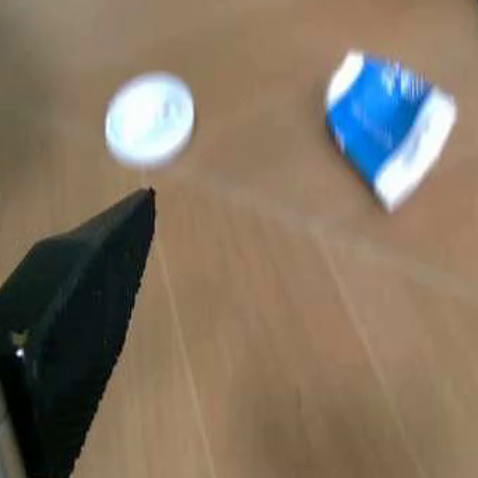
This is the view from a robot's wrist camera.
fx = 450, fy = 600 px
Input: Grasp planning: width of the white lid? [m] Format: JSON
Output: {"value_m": 0.095}
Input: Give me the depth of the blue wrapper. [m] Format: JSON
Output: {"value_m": 0.450}
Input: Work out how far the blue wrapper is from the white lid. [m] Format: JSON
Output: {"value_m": 0.253}
